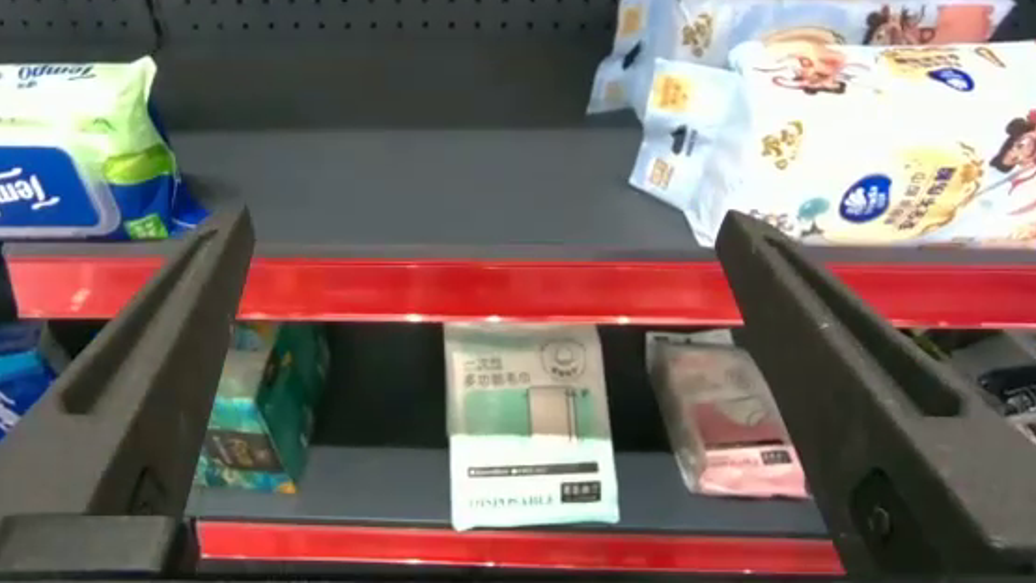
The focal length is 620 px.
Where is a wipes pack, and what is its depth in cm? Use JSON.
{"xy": [6, 152], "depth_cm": 33.7}
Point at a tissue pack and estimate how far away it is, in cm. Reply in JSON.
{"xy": [865, 144], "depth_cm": 29.6}
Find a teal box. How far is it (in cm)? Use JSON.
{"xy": [277, 361], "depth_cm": 60.2}
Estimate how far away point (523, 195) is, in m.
0.41
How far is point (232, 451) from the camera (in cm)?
62.5
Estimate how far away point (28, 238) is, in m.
0.38
